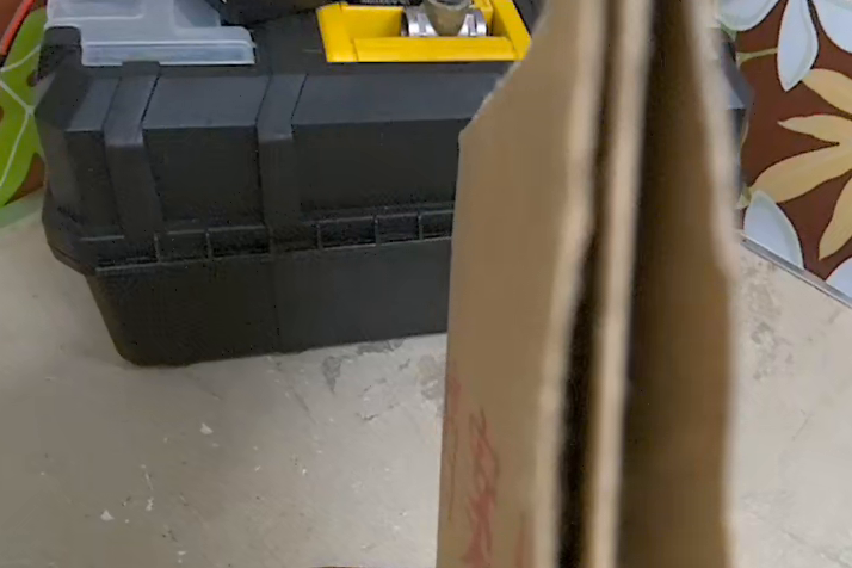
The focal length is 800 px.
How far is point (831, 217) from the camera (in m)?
0.707
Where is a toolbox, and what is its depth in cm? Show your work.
Pixel: (245, 154)
Edges: (288, 15), (310, 347)
Apparent size = sqrt((310 - 288)**2 + (347 - 15)**2) = 333 px
Actual size ~ 18.6 cm
Depth = focal length * actual size / apparent size = 800 * 18.6 / 333 = 44.7 cm
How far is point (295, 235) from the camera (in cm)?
44.9
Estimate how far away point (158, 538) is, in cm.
44.0
